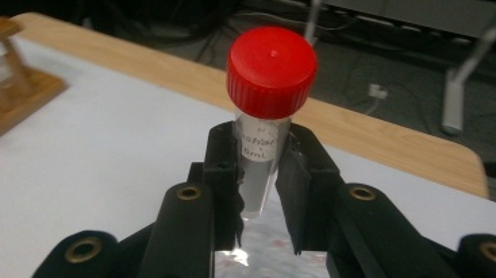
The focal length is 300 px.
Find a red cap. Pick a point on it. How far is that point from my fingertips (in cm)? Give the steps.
Where the fingertips would meet: pixel (252, 149), depth ≈ 11.2 cm
Red cap: pixel (272, 61), depth ≈ 5.6 cm
Forward = object depth - fingertip depth = 5.6 - 11.2 = -5.6 cm
Right of the fingertips ≈ -0.1 cm
Down from the fingertips ≈ -2.0 cm
Straight-line distance = √(forward² + right² + down²) = √((-5.6)² + (-0.1)² + (-2.0)²) = 5.9 cm
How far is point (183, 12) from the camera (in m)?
1.52
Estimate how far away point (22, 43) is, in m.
0.47
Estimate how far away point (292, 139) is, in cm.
8.6
